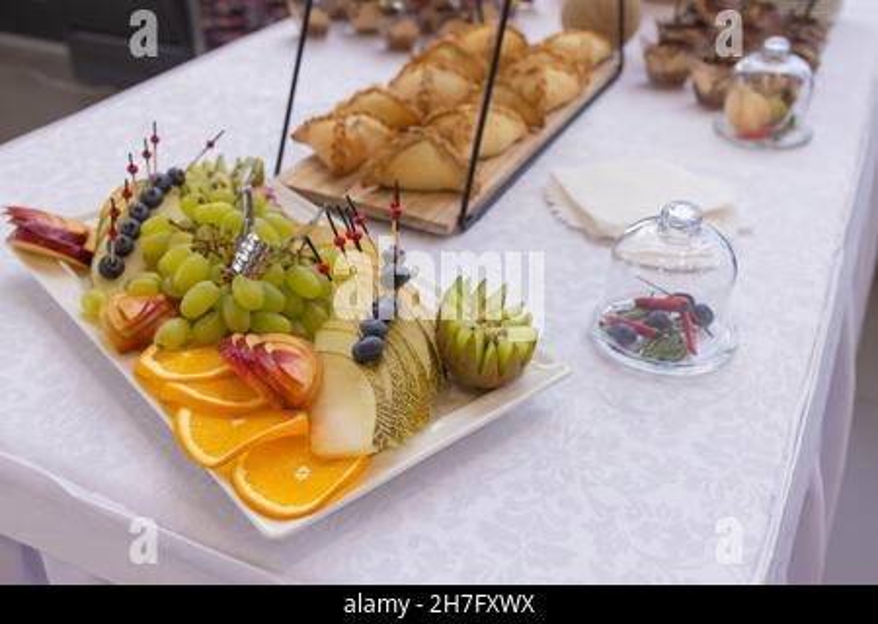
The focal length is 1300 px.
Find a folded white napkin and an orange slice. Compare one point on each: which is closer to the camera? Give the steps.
Folded white napkin: at (635, 195), depth ~ 106.4 cm
Orange slice: at (291, 476), depth ~ 72.4 cm
Compare the depths: 72.4 < 106.4
Answer: orange slice
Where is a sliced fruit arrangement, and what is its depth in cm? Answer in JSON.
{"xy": [274, 328], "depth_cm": 80.3}
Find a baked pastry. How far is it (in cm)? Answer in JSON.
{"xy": [418, 162], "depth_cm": 104.6}
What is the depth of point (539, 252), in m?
1.00
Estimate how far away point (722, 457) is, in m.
0.78
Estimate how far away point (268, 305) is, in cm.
80.3
